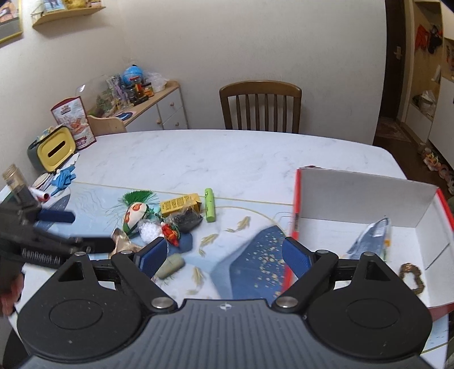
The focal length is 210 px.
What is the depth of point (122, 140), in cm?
74.8
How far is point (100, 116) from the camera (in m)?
0.891
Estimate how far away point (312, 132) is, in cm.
125.1
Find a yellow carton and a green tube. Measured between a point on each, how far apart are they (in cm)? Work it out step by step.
Yellow carton: at (172, 205), depth ≈ 39.7 cm
Green tube: at (210, 213), depth ≈ 39.2 cm
Gap in the image plane ≈ 7.4 cm
Depth gap = 39.7 - 39.2 = 0.5 cm
Distance = sqrt(gap in the image plane^2 + depth gap^2) = sqrt(7.4^2 + 0.5^2) = 7.4 cm
